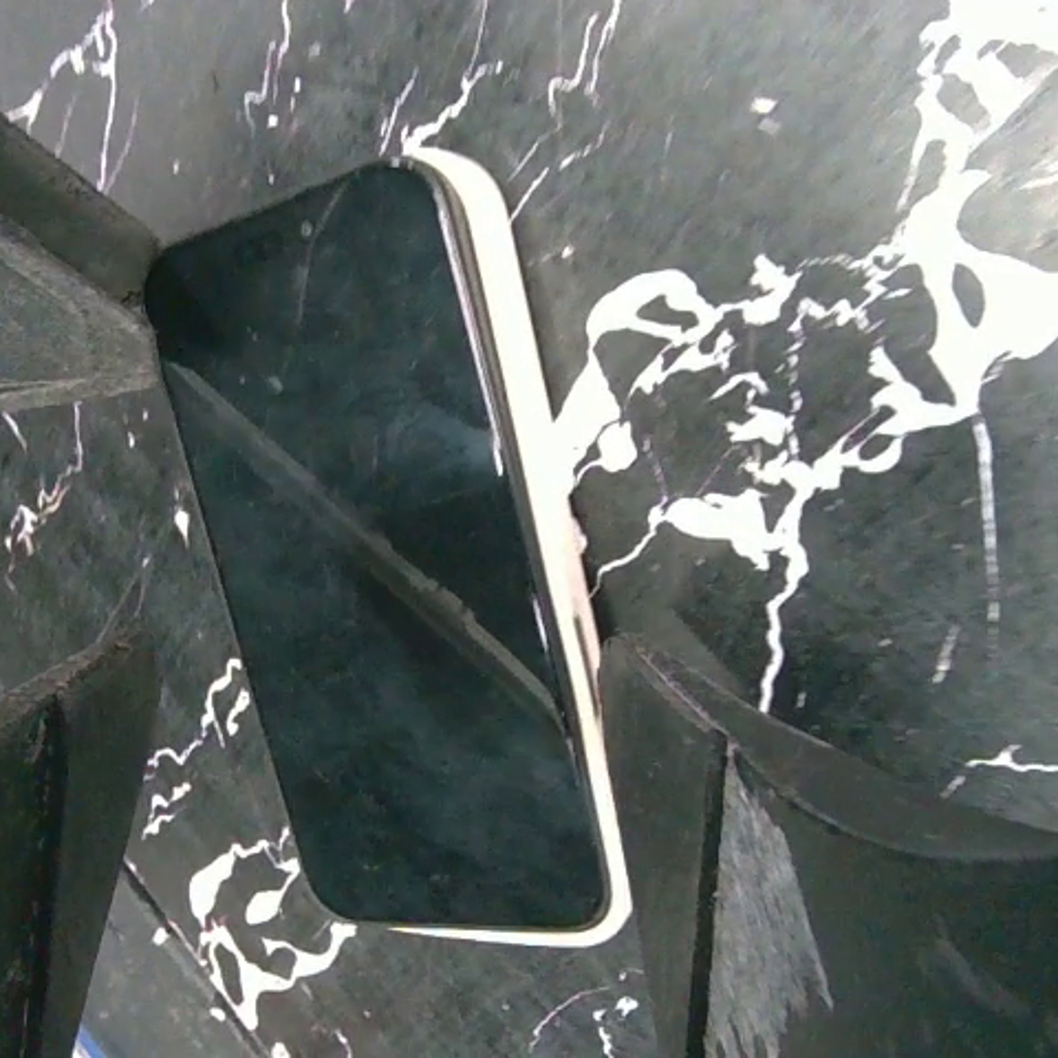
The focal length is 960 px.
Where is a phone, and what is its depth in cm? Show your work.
Pixel: (342, 320)
Opposite edges: (310, 191), (497, 942)
Apparent size = √((497 - 310)² + (942 - 191)²) = 774 px
Real size ≈ 14.7 cm
Depth = focal length × real size / apparent size = 960 × 14.7 / 774 = 18.2 cm
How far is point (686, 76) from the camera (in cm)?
15.4
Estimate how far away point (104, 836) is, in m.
0.12
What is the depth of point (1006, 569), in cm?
14.3
